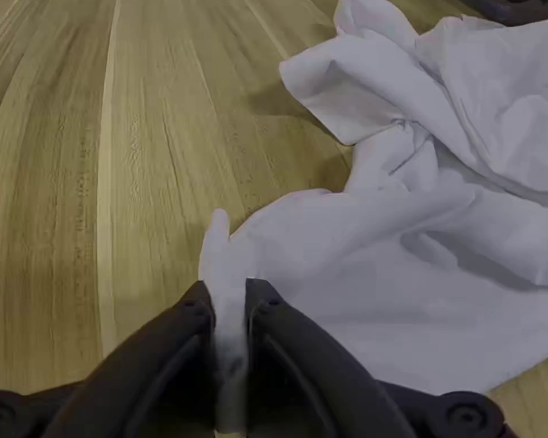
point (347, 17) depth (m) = 0.216
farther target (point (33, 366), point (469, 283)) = point (469, 283)
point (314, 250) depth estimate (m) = 0.134
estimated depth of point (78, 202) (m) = 0.137
